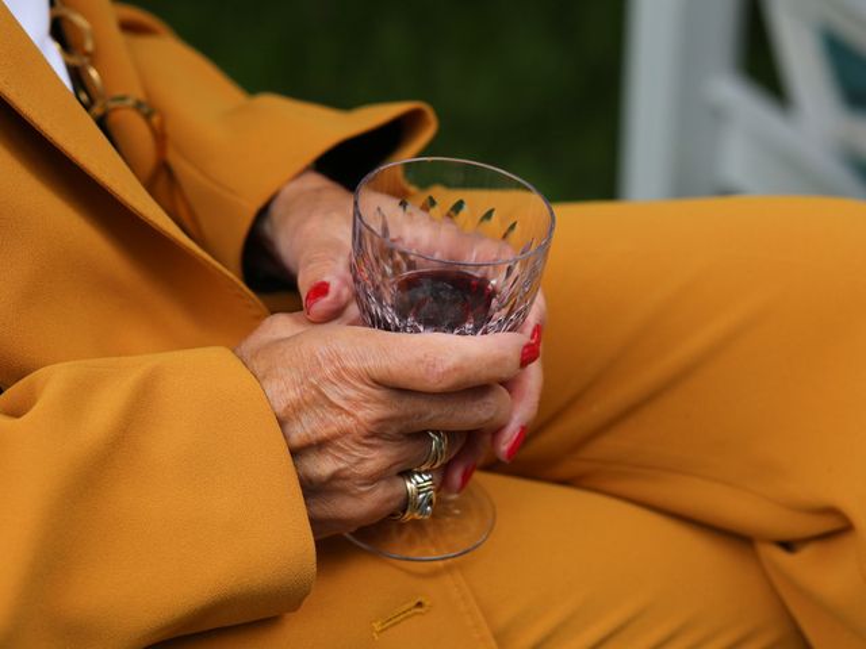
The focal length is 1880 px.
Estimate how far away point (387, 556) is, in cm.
71.9
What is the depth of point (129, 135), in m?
0.811
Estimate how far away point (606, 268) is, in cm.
78.2
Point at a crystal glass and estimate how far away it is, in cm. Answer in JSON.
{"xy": [445, 288], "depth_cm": 69.2}
